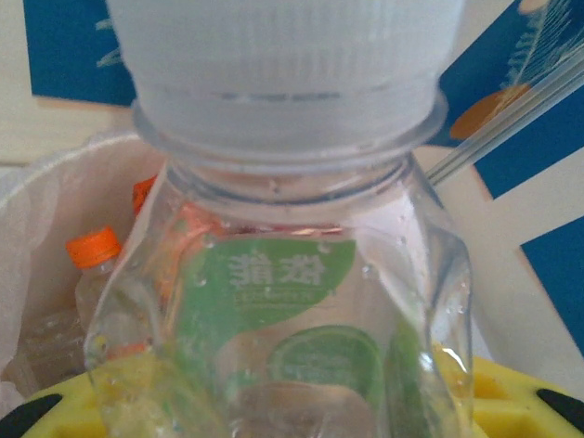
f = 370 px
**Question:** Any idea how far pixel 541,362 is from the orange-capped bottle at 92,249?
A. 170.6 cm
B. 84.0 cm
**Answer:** B.

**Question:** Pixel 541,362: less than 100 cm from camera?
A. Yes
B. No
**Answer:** A.

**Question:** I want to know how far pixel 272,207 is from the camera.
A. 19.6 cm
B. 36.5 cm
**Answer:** A.

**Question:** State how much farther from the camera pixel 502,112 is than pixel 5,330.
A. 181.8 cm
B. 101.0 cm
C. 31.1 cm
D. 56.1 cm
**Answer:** D.

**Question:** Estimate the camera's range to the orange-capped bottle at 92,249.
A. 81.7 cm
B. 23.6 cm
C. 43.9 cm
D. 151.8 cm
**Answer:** B.

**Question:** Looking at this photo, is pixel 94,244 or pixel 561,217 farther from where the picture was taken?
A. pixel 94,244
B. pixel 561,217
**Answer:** B.

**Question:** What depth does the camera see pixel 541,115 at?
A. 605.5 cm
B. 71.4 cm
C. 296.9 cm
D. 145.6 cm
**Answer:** B.

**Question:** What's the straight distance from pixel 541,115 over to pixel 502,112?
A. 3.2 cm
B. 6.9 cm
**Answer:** B.

